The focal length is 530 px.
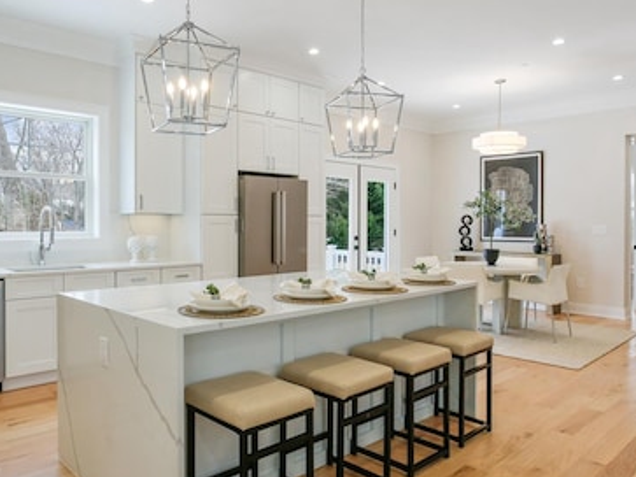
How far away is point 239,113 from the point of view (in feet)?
17.2

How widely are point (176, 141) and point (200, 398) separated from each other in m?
3.39

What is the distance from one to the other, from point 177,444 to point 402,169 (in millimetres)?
7130

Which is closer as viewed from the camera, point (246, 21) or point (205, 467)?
point (205, 467)

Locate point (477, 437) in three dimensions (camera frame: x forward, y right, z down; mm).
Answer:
(3388, 925, 1186)

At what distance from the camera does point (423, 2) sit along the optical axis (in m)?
4.24

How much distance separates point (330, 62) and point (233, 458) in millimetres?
4382

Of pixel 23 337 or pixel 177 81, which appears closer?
pixel 177 81

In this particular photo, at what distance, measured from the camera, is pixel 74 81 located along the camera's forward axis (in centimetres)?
458

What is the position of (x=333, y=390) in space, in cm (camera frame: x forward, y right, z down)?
(238, 6, 66)

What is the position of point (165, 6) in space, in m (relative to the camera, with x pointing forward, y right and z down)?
(3.99, -1.20, -1.81)

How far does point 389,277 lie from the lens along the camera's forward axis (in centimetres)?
316

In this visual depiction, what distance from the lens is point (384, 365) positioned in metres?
2.75

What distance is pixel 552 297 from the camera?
602cm

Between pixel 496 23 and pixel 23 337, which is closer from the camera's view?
pixel 23 337

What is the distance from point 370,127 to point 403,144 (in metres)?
5.21

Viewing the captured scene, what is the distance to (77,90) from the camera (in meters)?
4.59

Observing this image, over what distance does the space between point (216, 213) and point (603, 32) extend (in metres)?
3.85

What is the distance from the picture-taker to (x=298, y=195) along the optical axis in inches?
224

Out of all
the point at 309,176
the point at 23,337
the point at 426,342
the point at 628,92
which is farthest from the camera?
the point at 628,92

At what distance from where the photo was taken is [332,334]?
2.96 metres

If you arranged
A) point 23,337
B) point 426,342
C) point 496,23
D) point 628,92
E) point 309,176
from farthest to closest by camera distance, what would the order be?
1. point 628,92
2. point 309,176
3. point 496,23
4. point 23,337
5. point 426,342

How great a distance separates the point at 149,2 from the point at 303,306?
9.34 ft
